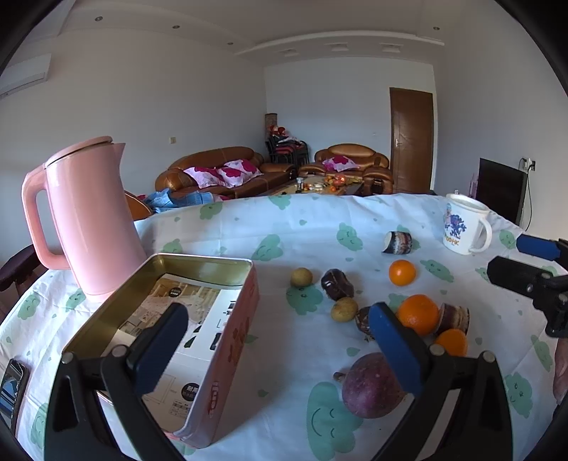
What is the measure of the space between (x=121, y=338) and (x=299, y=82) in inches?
190.26

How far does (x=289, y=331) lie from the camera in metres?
0.207

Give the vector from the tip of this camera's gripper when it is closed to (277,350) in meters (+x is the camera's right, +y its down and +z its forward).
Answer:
(0.000, 0.067, 0.056)

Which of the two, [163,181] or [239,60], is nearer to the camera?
[163,181]

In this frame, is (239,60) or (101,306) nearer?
(101,306)

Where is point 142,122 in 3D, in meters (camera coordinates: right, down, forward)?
(-1.621, -1.438, 1.919)

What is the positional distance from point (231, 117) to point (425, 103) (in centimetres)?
362.4

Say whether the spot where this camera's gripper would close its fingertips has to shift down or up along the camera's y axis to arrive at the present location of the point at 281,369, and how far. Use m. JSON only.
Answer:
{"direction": "down", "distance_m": 0.076}

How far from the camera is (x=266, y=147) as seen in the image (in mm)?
4137

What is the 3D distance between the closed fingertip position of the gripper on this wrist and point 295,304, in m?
0.120

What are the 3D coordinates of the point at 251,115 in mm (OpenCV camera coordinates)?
(-514, -2486, 3689)

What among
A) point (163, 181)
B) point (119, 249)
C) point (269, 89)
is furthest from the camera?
point (269, 89)

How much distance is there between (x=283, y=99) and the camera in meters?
3.836

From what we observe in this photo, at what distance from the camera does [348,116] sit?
3496 millimetres

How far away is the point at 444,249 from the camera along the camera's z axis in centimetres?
32.5

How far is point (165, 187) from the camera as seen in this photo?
7.291ft

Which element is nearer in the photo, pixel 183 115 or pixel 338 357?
pixel 338 357

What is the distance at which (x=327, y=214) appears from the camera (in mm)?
393

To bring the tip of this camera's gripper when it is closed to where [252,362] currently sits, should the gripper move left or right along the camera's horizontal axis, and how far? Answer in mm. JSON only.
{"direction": "left", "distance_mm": 23}

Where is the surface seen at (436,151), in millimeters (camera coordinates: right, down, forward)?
(3006, -1727, 3036)

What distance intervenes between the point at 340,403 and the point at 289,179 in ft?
11.290

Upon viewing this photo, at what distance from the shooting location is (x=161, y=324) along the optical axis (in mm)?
76

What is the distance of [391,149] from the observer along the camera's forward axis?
344.6cm

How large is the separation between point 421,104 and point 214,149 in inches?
150.65

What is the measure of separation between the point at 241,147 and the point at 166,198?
2.529 m

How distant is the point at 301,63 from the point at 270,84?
0.849 metres

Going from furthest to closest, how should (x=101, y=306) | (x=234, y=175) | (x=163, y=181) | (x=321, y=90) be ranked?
1. (x=321, y=90)
2. (x=234, y=175)
3. (x=163, y=181)
4. (x=101, y=306)
